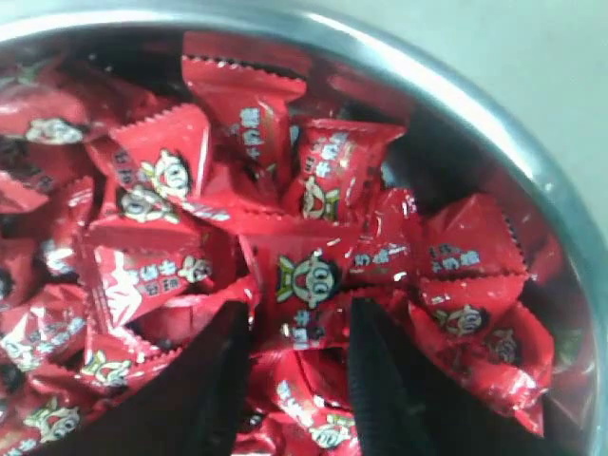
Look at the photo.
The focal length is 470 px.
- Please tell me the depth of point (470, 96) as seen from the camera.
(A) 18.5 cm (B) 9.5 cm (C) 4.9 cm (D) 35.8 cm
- (B) 9.5 cm
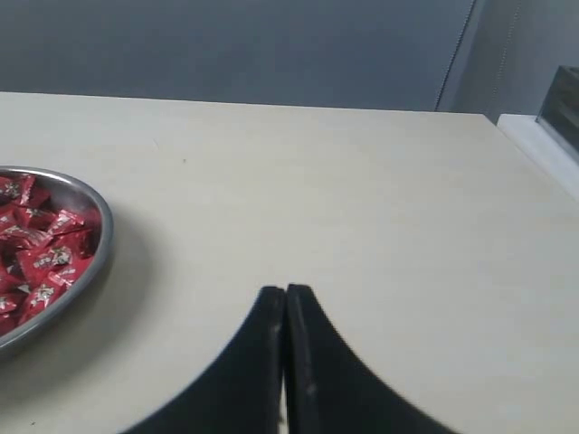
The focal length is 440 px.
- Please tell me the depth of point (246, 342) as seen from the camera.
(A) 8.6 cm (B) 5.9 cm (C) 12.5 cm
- (A) 8.6 cm
